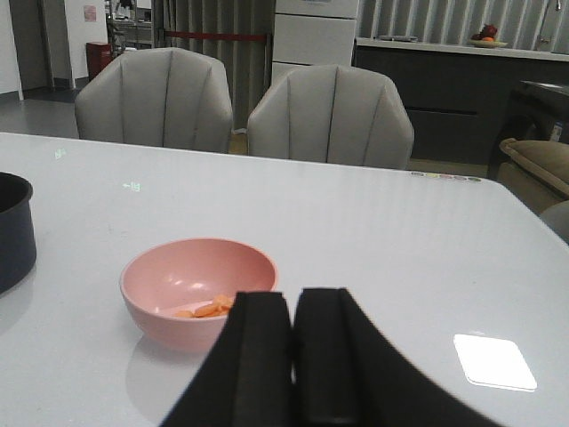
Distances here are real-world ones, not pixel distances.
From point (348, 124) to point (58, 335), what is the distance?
107.5cm

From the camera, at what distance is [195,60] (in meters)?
1.38

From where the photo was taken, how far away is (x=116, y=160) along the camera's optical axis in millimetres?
855

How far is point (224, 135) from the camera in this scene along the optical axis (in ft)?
4.26

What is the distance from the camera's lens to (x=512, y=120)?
6.624ft

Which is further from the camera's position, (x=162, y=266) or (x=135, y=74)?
(x=135, y=74)

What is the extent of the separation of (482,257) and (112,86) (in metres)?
1.17

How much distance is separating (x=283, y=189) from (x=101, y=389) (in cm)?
48.5

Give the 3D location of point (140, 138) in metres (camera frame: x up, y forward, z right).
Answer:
(0.209, 1.407, -0.451)

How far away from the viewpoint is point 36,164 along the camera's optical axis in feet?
2.63

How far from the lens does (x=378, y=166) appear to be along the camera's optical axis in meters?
1.28

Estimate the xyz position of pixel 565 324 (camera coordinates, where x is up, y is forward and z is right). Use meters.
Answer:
(-0.126, 0.461, 0.297)

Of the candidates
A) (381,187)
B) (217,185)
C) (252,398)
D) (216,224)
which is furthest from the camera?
(381,187)

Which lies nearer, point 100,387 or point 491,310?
point 100,387

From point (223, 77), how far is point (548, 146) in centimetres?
111.3

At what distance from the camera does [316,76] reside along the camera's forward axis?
1.34 meters

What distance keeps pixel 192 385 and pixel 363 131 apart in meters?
1.28

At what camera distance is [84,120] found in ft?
4.30

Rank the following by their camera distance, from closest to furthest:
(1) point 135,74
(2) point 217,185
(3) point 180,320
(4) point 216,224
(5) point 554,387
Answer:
(3) point 180,320 < (5) point 554,387 < (4) point 216,224 < (2) point 217,185 < (1) point 135,74

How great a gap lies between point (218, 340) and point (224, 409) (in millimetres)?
22

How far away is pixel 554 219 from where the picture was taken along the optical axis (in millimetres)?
721

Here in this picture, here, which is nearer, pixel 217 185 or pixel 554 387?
pixel 554 387

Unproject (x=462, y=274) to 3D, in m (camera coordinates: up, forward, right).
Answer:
(-0.087, 0.541, 0.222)
